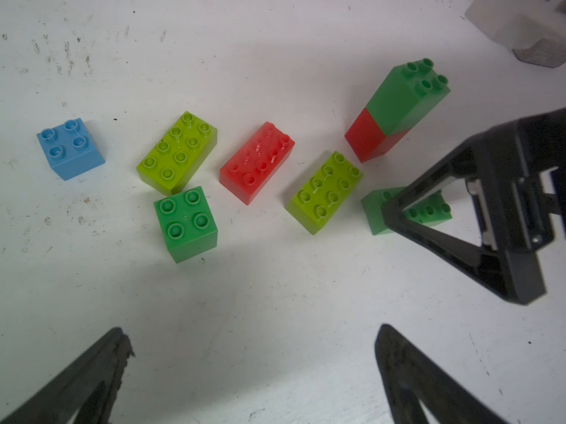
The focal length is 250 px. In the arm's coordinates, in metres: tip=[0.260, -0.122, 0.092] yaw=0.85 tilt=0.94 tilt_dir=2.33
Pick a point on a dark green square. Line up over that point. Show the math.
Dark green square: pixel (187, 223)
Spot straight below the gripper: (236, 335)
Gap right in the image ≈ -0.035 m
Gap up in the image ≈ 0.058 m
Image right, in the arm's axes = (cos(yaw), sin(yaw)) = (cos(0.85), sin(0.85)) = (0.660, 0.751)
Image up, in the arm's axes = (-sin(yaw), cos(yaw)) = (-0.751, 0.660)
Move = gap right × image right + gap up × image up = -0.035 × (0.660, 0.751) + 0.058 × (-0.751, 0.660) = (-0.067, 0.012) m
Goal = tip + move = (0.260, -0.122) + (-0.067, 0.012) = (0.193, -0.110) m
Distance to move = √((-0.067)² + 0.012²) = 0.068 m
Lined up already (within 0.02 m)? 0.068 ≥ 0.02, so no
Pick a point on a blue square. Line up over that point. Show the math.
Blue square: pixel (70, 147)
Spot straight below the gripper: (236, 335)
Gap right in the image ≈ -0.127 m
Gap up in the image ≈ 0.116 m
Image right, in the arm's axes = (cos(yaw), sin(yaw)) = (cos(0.85), sin(0.85)) = (0.660, 0.751)
Image up, in the arm's axes = (-sin(yaw), cos(yaw)) = (-0.751, 0.660)
Move = gap right × image right + gap up × image up = -0.127 × (0.660, 0.751) + 0.116 × (-0.751, 0.660) = (-0.171, -0.019) m
Goal = tip + move = (0.260, -0.122) + (-0.171, -0.019) = (0.089, -0.141) m
Distance to move = √((-0.171)² + (-0.019)²) = 0.172 m
Lined up already (within 0.02 m)? 0.172 ≥ 0.02, so no
